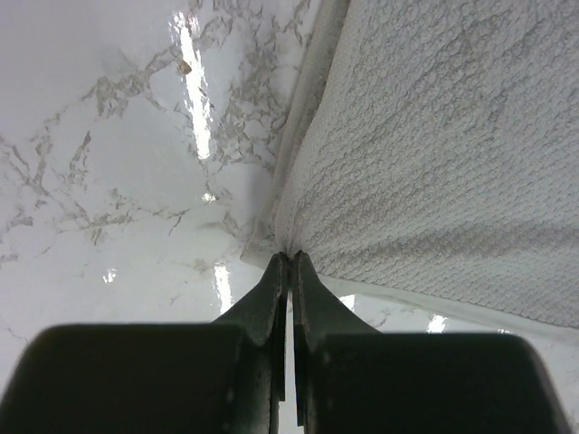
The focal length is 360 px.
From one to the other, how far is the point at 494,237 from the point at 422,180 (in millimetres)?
49

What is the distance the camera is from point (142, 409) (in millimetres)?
30

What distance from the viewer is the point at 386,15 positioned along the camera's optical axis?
0.118 m

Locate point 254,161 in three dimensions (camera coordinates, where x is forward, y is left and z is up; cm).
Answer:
(14.4, 1.6, 2.3)

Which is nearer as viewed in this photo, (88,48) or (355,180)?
(88,48)

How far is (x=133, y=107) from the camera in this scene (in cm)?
12.9

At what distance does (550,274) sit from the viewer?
0.179m

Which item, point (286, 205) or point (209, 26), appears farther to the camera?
point (286, 205)

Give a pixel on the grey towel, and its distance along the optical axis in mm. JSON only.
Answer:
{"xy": [434, 136], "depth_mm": 138}

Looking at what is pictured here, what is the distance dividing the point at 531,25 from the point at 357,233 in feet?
0.320

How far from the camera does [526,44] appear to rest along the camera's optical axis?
12.3cm

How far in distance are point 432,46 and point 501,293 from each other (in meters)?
0.131

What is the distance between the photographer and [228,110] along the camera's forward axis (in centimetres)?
13.2

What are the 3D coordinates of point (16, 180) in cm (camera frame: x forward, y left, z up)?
(14.2, 11.3, 1.5)

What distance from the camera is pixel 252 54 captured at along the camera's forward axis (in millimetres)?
122

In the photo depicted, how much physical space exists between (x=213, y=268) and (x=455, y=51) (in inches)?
5.34

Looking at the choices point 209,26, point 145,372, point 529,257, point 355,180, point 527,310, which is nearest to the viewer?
point 145,372

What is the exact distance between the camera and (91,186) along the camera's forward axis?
145 mm
